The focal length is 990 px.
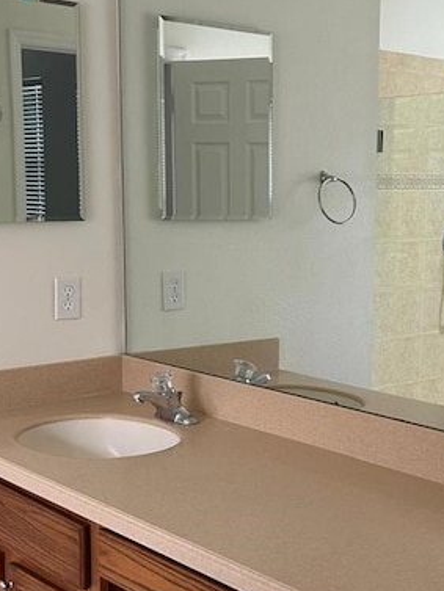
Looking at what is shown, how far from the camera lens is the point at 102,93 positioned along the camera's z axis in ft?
8.55

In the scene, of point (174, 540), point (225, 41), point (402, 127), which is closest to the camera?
point (174, 540)

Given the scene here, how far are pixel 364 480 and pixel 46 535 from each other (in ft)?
2.10

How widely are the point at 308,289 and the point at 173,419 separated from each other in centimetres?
46

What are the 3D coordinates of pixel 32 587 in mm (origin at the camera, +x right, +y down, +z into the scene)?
(-386, 598, 2065)

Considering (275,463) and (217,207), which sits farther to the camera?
(217,207)

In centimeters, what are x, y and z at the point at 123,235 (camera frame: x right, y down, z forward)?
(-26, -16, 267)

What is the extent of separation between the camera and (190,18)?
2482mm

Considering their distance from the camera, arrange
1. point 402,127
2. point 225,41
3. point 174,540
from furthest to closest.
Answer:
1. point 225,41
2. point 402,127
3. point 174,540

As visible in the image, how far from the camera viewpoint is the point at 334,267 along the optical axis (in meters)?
2.17

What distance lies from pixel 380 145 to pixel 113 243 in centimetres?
90

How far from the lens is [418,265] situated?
1.93 meters

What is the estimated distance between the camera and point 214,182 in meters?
2.49

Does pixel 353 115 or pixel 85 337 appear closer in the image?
pixel 353 115

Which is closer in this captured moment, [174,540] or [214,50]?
[174,540]

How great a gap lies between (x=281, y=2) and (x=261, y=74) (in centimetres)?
17

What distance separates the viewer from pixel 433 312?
189cm

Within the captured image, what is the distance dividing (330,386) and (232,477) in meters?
0.35

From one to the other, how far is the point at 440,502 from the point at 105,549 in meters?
0.62

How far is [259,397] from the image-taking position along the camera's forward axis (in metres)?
2.32

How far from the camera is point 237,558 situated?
1502mm

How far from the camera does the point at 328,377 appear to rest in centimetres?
216

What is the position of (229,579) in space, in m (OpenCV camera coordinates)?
(0.01, 0.43, 1.50)
